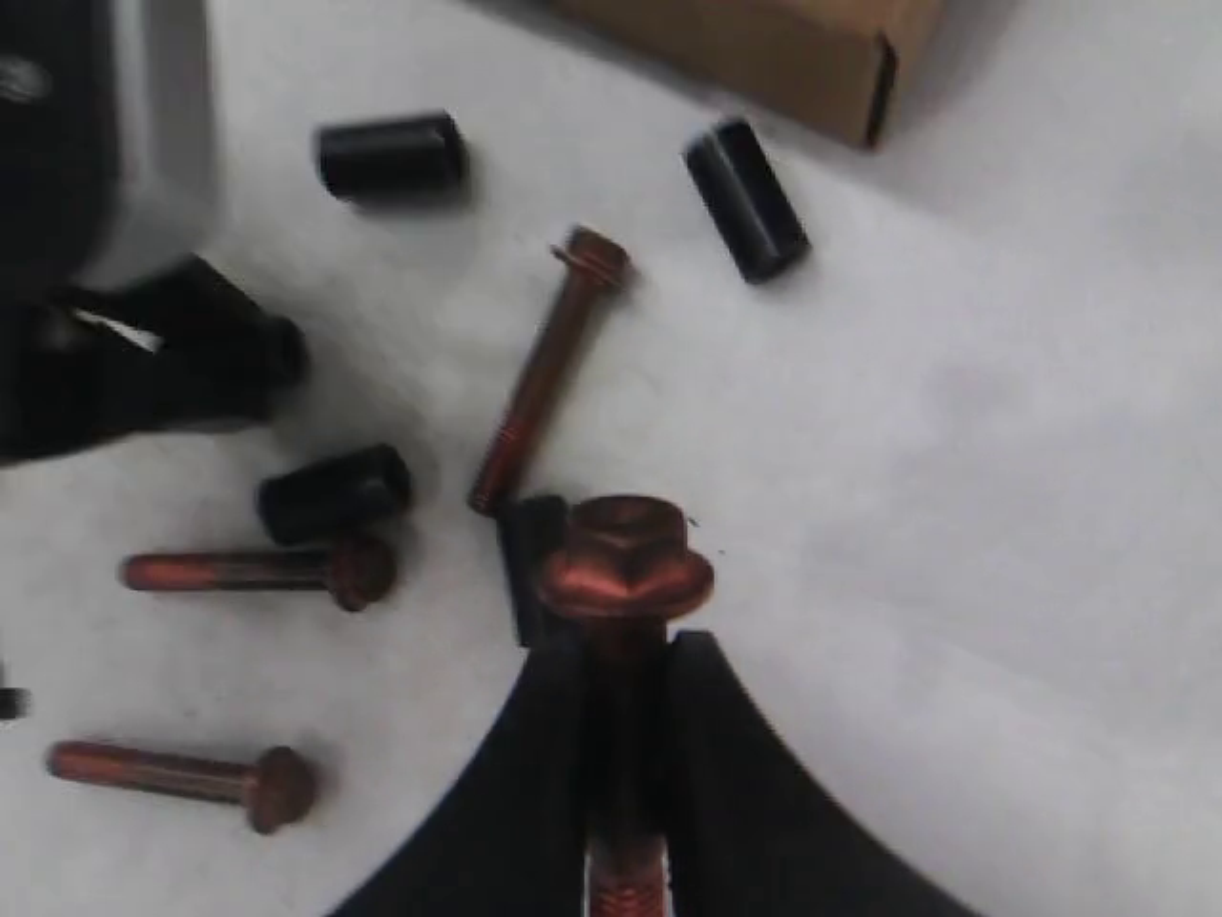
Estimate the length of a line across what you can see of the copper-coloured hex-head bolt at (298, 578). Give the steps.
Actual size ≈ 6.5 cm
Opposite edges: (153, 592), (396, 570)
Apparent size = √((396 - 153)² + (592 - 570)²) = 244 px
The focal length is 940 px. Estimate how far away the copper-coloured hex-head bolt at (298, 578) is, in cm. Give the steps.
Depth = focal length × actual size / apparent size = 940 × 6.5 / 244 = 25.0 cm
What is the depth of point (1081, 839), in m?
0.228
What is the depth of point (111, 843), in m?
0.251
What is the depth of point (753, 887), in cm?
6.7
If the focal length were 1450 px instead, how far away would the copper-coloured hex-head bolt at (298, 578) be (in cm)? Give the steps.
Depth = focal length × actual size / apparent size = 1450 × 6.5 / 244 = 38.6 cm
